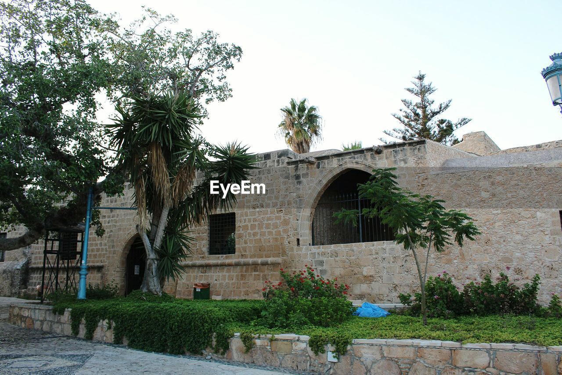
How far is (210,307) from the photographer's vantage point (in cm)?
656

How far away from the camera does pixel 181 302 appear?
297 inches

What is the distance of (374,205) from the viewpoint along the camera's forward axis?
10.9 meters

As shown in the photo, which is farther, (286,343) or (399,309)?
(399,309)

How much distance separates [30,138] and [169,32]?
6.18 meters

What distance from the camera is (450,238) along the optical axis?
27.2ft

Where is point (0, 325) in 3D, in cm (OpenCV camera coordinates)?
(-558, 274, 901)

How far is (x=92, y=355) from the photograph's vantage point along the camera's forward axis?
5.96m

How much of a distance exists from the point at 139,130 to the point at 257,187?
4274mm

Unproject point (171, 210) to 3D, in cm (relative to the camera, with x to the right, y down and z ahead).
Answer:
(-215, 44, 886)

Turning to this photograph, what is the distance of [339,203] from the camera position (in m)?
11.7

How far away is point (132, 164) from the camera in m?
8.39

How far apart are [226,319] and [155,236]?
117 inches

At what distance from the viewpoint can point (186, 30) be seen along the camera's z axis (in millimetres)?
13031

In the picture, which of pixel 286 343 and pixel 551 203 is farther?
pixel 551 203

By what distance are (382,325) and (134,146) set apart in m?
5.35

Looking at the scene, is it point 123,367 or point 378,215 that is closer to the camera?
point 123,367

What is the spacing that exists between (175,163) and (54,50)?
3.23m

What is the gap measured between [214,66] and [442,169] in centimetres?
715

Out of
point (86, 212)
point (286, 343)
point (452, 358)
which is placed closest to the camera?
point (452, 358)

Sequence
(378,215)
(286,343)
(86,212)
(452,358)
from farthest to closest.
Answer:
(86,212)
(378,215)
(286,343)
(452,358)

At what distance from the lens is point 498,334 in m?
4.75

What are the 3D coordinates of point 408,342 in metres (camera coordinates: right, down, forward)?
(1.34, 1.62, 4.72)
